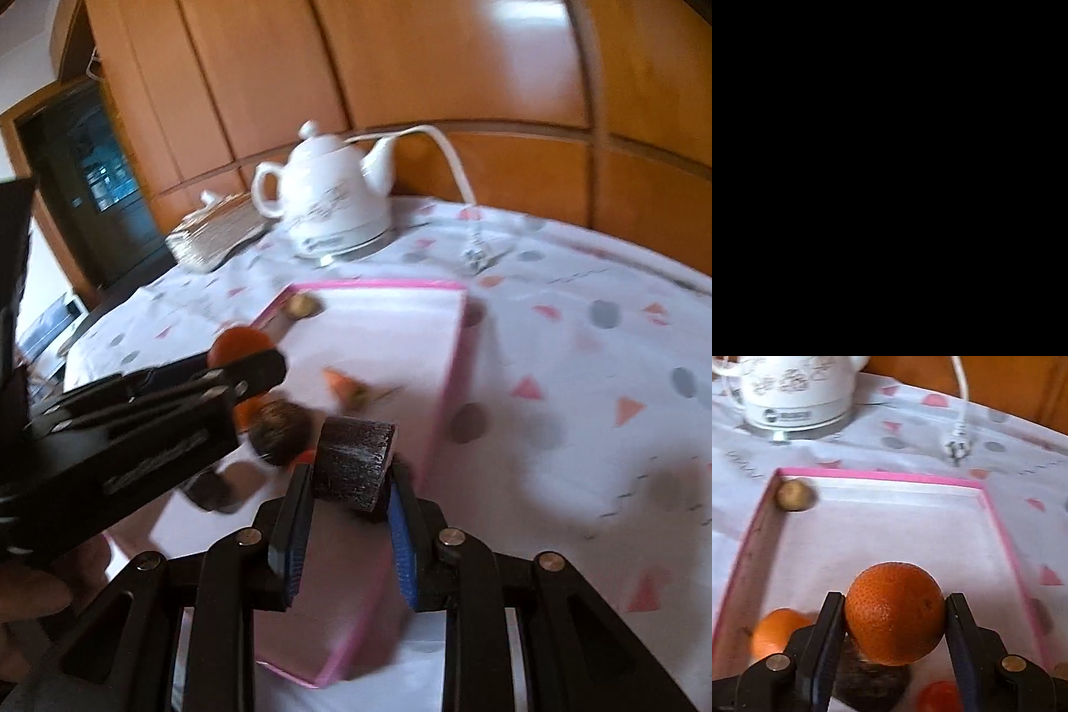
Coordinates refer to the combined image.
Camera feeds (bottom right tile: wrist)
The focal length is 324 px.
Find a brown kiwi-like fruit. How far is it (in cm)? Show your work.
Position in the image: (794, 495)
Opposite edges: (795, 478), (797, 512)
Span in the image = sqrt((797 - 795)^2 + (512 - 478)^2) = 34 px
Physical span ≈ 2.8 cm
Depth = focal length * physical span / span in the image = 324 * 2.8 / 34 = 26.7 cm
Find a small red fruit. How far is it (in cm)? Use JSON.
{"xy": [942, 704], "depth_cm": 14.4}
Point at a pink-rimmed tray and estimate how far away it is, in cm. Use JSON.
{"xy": [990, 518], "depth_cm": 27.5}
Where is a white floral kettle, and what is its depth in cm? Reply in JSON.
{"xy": [797, 359], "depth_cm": 30.8}
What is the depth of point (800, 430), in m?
0.366
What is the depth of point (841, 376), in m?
0.350
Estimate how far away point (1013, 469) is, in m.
0.381
